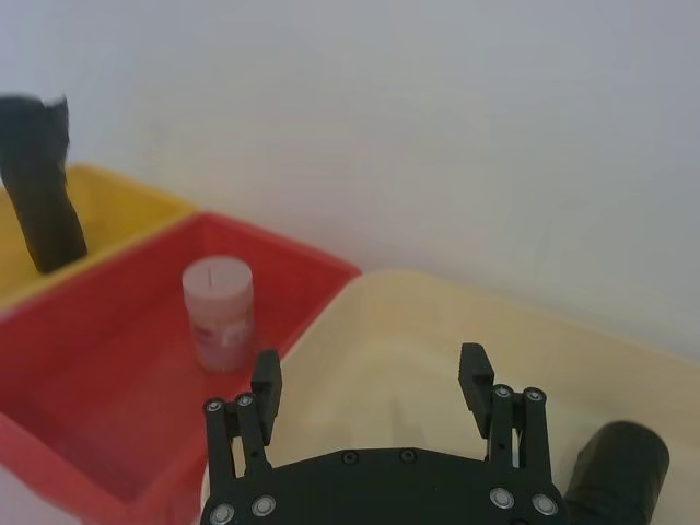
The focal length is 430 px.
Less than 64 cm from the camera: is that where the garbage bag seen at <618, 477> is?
Yes.

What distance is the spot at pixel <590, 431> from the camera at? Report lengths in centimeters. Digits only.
31.5

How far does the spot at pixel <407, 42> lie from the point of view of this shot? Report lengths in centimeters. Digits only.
33.3

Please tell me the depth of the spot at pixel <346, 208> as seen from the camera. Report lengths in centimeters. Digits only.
43.4

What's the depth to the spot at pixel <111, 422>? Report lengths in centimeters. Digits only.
30.3

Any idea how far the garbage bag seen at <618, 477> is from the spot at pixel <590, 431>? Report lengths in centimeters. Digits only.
6.2

